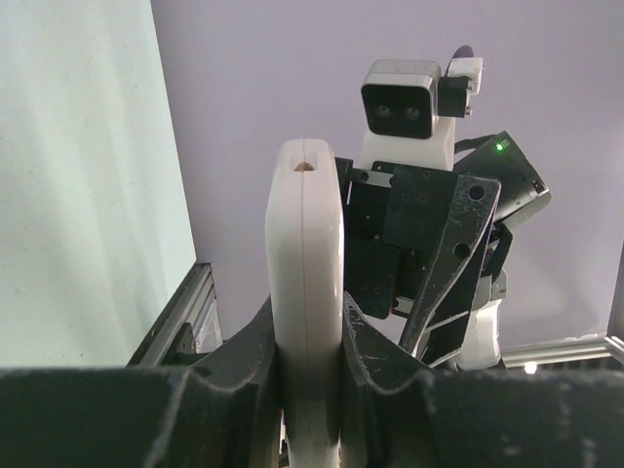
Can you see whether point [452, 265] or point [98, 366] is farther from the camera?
The more distant is point [98, 366].
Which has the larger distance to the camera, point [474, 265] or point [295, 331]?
Probably point [474, 265].
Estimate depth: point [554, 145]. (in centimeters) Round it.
Approximately 74 centimeters.
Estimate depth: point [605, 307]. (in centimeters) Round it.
Maybe 87 centimeters.
